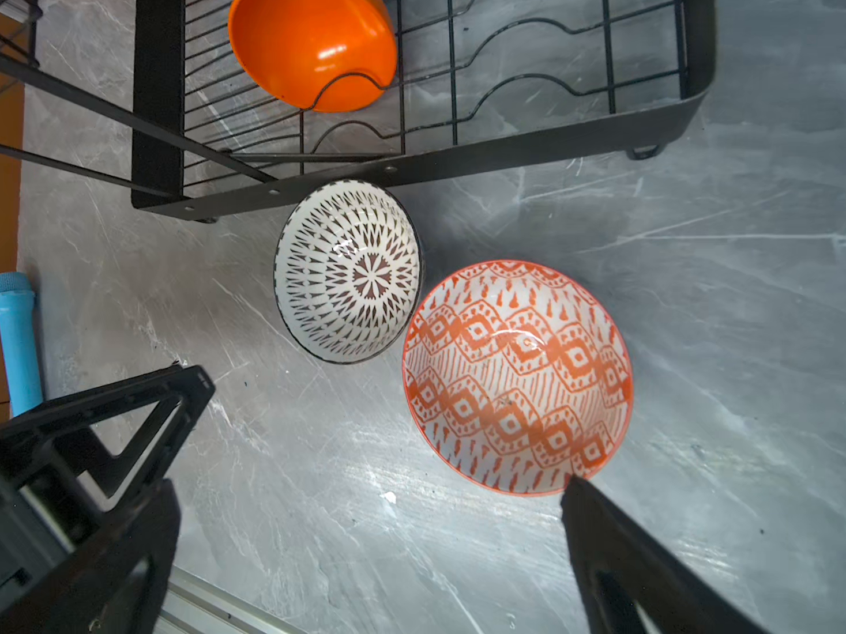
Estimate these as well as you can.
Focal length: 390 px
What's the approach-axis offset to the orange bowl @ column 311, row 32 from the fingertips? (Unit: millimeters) 260 millimeters.
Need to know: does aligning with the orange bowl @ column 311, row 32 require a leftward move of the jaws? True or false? True.
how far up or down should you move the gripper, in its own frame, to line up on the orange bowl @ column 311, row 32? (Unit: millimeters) Up by 109 millimeters.
